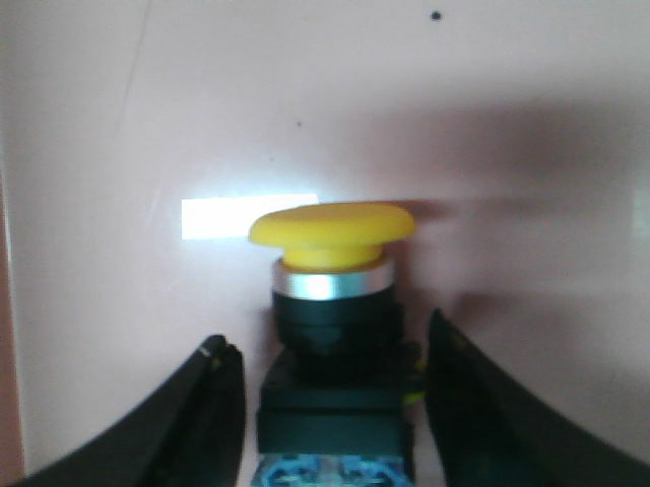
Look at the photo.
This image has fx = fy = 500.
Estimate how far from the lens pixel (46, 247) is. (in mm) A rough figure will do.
152
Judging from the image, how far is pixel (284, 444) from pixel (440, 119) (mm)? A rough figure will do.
89
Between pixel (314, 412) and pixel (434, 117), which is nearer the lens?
pixel (314, 412)
